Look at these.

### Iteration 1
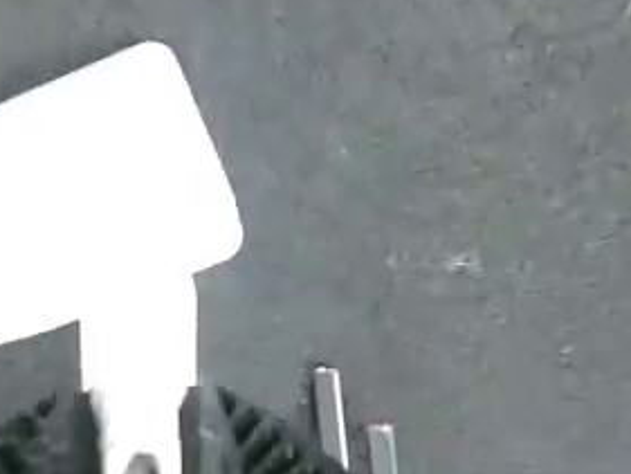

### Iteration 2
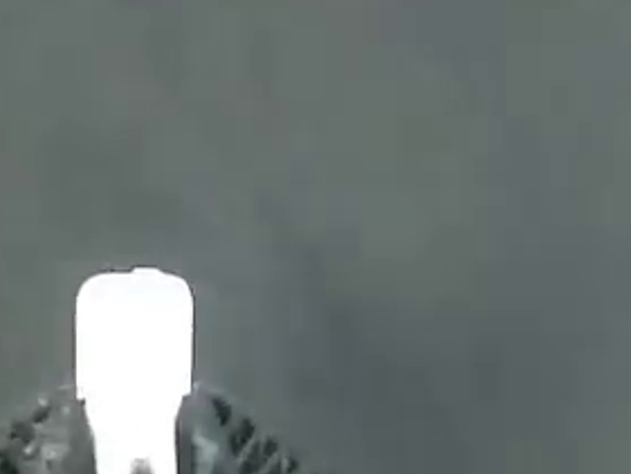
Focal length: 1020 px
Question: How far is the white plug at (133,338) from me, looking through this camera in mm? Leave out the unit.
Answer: 128

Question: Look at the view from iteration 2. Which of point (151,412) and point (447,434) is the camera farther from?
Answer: point (447,434)

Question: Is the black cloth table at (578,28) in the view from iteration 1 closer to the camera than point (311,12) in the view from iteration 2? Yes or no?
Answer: yes

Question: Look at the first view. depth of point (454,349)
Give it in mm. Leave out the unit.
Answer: 189

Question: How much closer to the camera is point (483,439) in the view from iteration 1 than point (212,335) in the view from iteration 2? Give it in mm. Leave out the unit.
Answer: 38

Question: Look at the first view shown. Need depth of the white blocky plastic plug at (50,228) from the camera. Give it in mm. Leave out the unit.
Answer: 141

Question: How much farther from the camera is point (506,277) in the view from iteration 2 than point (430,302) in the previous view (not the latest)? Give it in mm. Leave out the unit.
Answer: 90

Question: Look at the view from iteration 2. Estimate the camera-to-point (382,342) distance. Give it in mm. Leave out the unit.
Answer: 259

